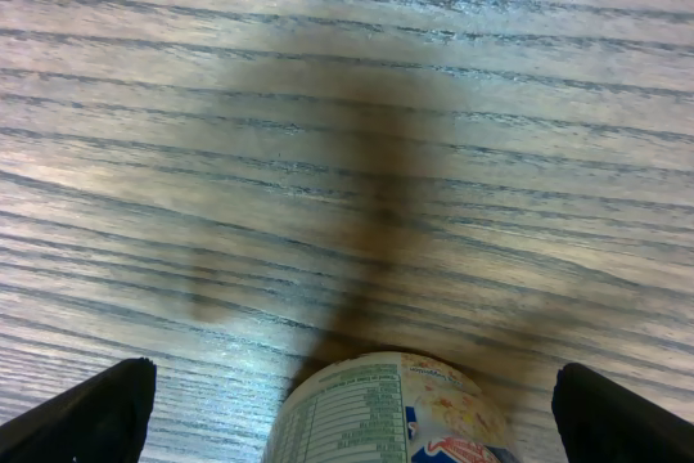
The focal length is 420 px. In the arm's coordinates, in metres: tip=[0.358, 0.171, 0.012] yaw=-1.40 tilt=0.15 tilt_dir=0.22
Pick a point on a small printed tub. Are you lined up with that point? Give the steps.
Small printed tub: pixel (391, 412)
Spot straight below the gripper: (355, 382)
Error right in the image ≈ 0.008 m
Error up in the image ≈ -0.001 m
Image right, in the arm's axes = (cos(yaw), sin(yaw)) = (cos(-1.40), sin(-1.40)) = (0.170, -0.985)
Image up, in the arm's axes = (-sin(yaw), cos(yaw)) = (0.985, 0.170)
Move = error right · image right + error up · image up = 0.008 · (0.170, -0.985) + (-0.001) · (0.985, 0.170) = (0.000, -0.008) m
Target = tip + move = (0.358, 0.171) + (0.000, -0.008) = (0.358, 0.163) m
Length of the move = √(0.000² + (-0.008)²) = 0.008 m
Lined up (within 0.02 m)? 0.008 < 0.02, so yes
